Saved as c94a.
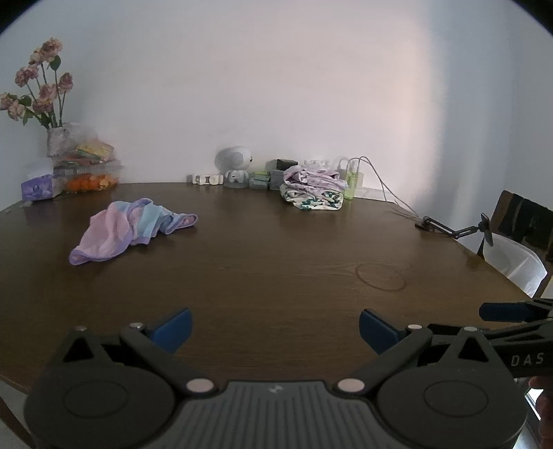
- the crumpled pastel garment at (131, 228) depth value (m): 0.369
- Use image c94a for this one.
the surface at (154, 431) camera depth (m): 0.040
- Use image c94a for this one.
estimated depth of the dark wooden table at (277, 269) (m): 0.339
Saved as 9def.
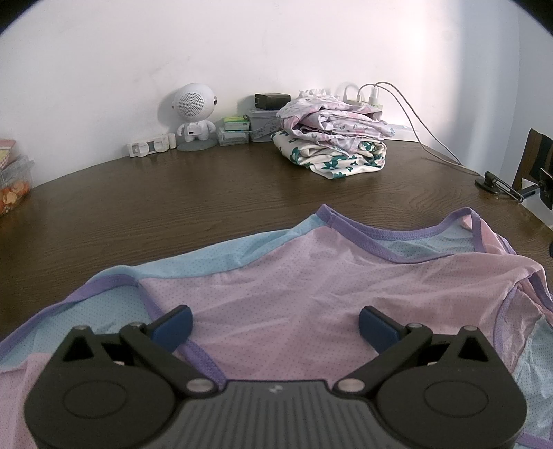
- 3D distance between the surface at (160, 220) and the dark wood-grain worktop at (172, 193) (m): 0.064
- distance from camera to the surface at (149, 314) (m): 0.151
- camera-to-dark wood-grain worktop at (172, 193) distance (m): 0.304
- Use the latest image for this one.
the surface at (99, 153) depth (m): 0.440
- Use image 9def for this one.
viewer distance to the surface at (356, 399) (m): 0.055
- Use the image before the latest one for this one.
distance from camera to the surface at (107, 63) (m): 0.593
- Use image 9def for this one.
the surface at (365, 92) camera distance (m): 0.524
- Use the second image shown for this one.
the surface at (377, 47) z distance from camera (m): 0.454
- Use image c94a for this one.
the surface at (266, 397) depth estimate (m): 0.055
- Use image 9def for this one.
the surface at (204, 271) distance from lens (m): 0.186
